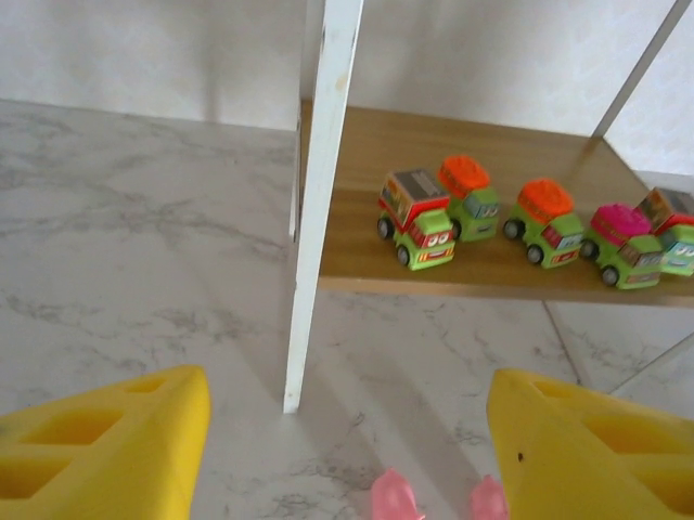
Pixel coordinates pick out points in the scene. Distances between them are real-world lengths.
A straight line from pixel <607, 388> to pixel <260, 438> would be 32.9 cm long.
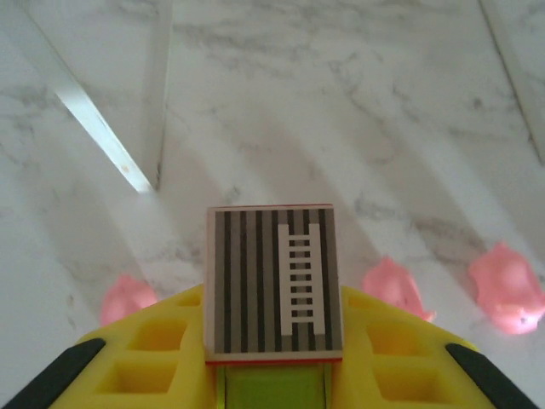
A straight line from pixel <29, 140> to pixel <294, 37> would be 22.0 cm long.
